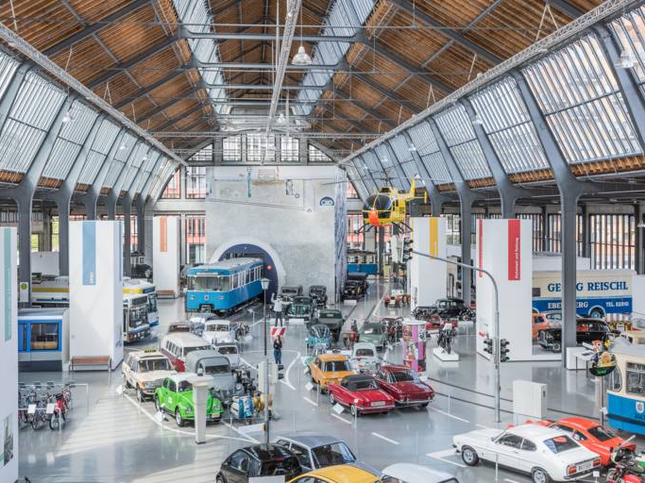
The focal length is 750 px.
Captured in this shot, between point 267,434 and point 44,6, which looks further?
point 44,6

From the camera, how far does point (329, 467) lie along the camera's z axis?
12.9m

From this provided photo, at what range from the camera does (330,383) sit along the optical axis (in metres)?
22.2

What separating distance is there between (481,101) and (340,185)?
18.8 m

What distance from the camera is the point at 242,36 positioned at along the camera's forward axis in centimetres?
3123

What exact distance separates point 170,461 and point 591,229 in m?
43.8

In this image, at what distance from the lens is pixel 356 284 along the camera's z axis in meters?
52.4

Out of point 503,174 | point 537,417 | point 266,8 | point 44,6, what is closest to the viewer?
point 537,417

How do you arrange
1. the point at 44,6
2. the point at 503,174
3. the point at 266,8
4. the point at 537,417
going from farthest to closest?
the point at 266,8 → the point at 503,174 → the point at 44,6 → the point at 537,417

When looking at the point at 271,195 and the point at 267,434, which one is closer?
the point at 267,434

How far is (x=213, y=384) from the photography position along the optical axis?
70.7ft

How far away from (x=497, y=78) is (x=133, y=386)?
17906mm

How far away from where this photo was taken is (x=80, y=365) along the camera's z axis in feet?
86.7

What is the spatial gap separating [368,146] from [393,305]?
1300 centimetres

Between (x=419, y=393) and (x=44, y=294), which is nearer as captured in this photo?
(x=419, y=393)

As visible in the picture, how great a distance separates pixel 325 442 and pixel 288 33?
42.9ft

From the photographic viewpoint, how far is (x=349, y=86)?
152ft

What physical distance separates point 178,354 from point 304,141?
5049cm

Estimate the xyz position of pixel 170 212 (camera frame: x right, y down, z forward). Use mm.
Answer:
(-14759, -2797, 72743)

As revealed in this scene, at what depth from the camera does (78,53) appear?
30301 millimetres

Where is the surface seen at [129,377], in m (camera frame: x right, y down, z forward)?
(-5.97, 4.23, 23.24)

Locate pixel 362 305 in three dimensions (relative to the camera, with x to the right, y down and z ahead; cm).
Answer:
(256, 410, 4803)

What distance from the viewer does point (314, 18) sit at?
40.1 metres
